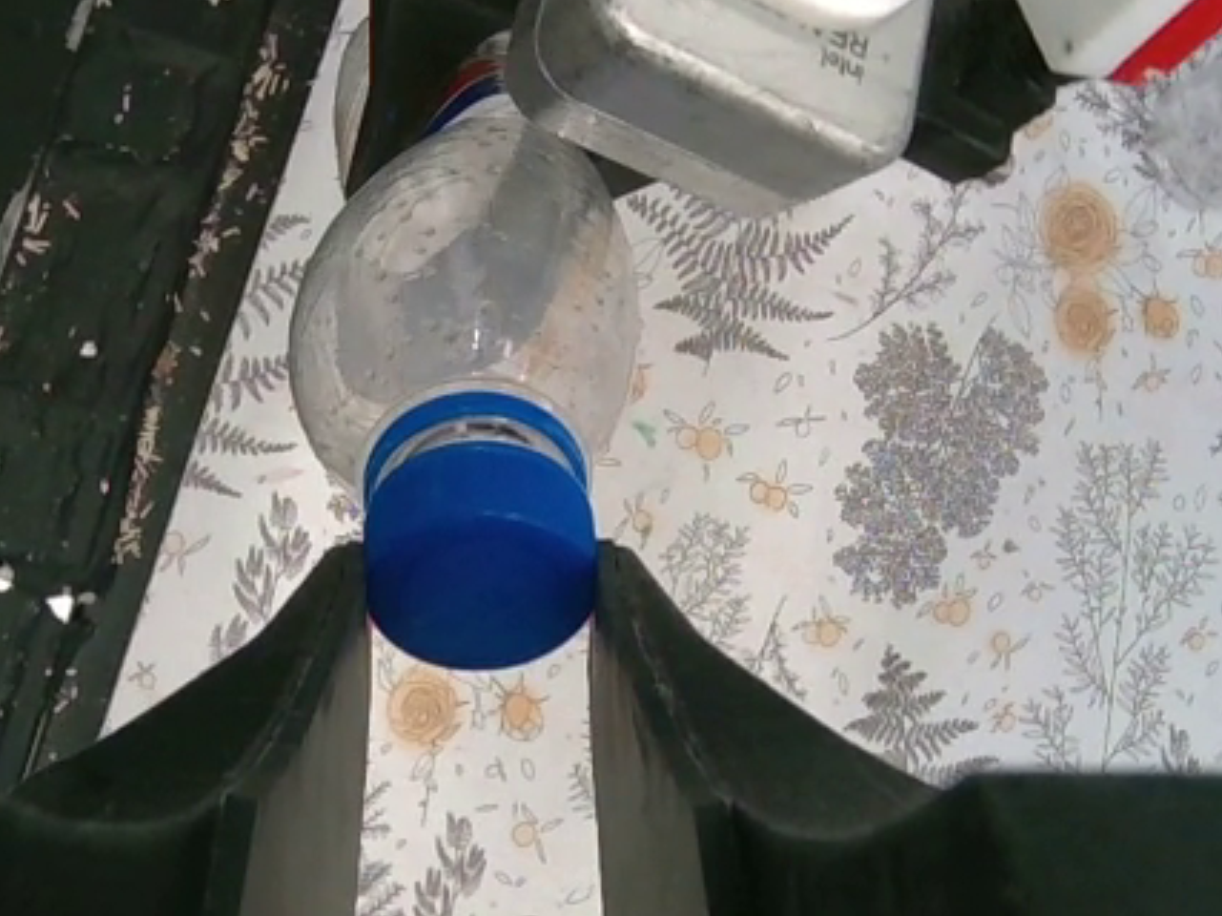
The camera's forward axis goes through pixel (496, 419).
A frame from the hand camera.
### Express the location of the bottle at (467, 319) relative to the camera as a 3D vector in inches, with the axes being x right, y down, z forward.
-0.2, -0.6, 7.1

